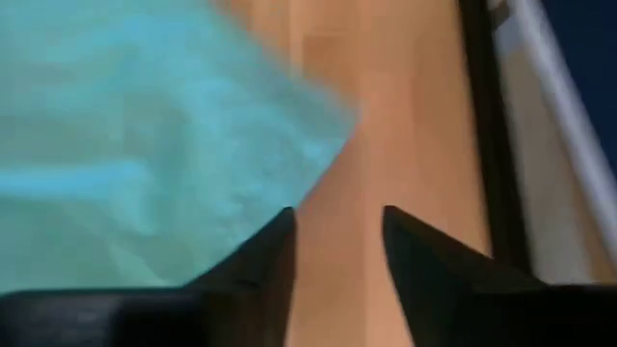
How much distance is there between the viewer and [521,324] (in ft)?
0.153

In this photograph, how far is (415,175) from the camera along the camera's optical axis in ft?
0.767

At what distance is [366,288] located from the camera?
0.208 metres

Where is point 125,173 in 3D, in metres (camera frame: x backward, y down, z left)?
(-0.202, -0.001, 0.118)

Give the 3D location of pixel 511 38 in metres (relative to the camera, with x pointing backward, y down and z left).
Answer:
(-0.263, -0.115, -0.172)

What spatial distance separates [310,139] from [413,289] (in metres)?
0.155

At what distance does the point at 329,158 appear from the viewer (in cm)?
22.5

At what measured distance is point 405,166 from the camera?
0.770ft

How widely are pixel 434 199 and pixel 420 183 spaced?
1.5 centimetres

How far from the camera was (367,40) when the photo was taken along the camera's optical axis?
25.9 centimetres

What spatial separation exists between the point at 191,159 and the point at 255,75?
79 mm

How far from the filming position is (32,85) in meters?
0.209

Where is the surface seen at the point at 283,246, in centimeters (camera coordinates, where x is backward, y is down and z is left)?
(-8.2, 1.9, 0.6)

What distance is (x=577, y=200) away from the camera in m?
0.228

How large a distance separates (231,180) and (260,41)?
11.4cm

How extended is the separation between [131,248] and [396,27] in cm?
26.3

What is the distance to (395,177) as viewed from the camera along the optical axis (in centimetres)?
23.1

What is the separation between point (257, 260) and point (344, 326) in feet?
0.517
